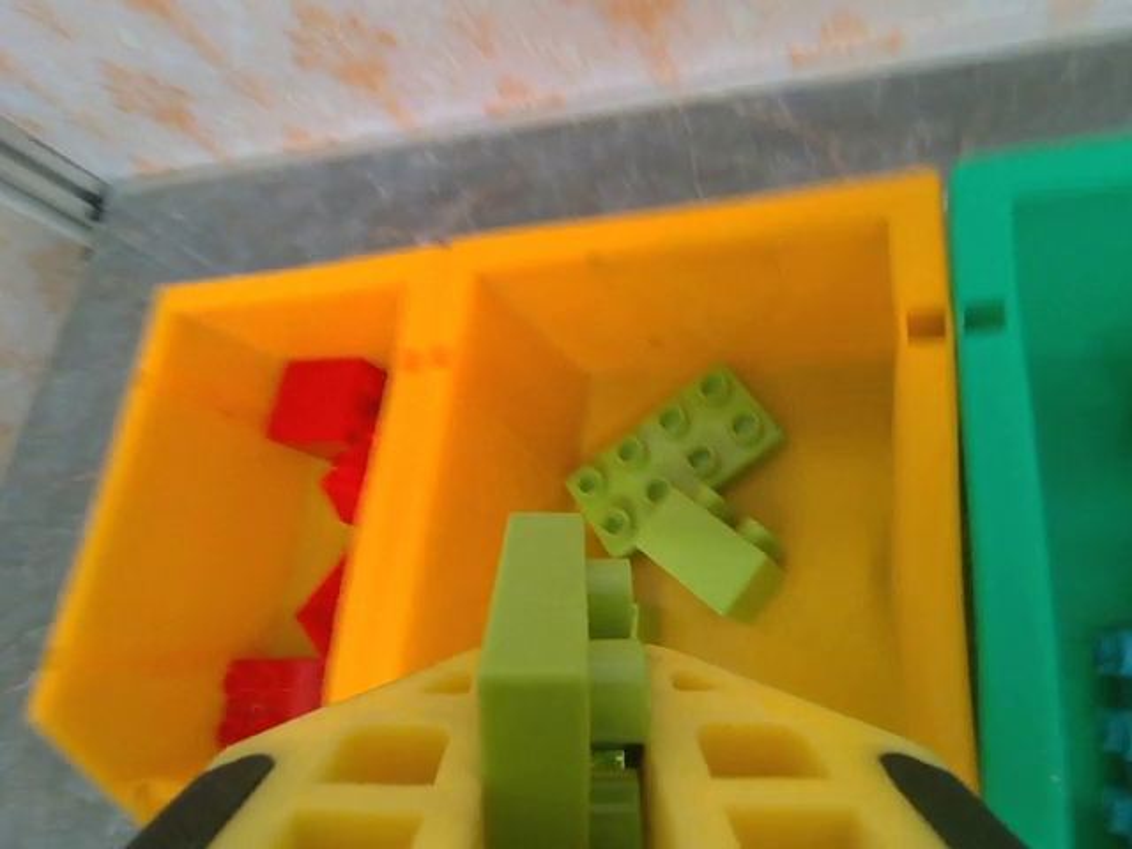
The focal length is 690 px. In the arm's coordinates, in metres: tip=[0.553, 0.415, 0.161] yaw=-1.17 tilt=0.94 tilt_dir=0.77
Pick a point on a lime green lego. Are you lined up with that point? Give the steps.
Lime green lego: at (535, 657)
Spot straight below the gripper: (761, 692)
Offset right in the picture: about 0.013 m (measured in the arm's xy plane; from this camera angle, the point appears left of the landing spot)
Offset up in the picture: about 0.000 m
Picture right, in the arm's axes = (cos(yaw), sin(yaw)) = (cos(-1.17), sin(-1.17)) = (0.390, -0.921)
Picture up, in the arm's axes = (-sin(yaw), cos(yaw)) = (0.921, 0.390)
Move = offset right * picture right + offset up * picture up = 0.013 * (0.390, -0.921) + 0.000 * (0.921, 0.390) = (0.005, -0.012) m
New position = tip + move = (0.553, 0.415) + (0.005, -0.012) = (0.558, 0.403) m
Distance to move = sqrt(0.005^2 + (-0.012)^2) = 0.013 m
Lined up (within 0.02 m)? 0.013 < 0.02, so yes
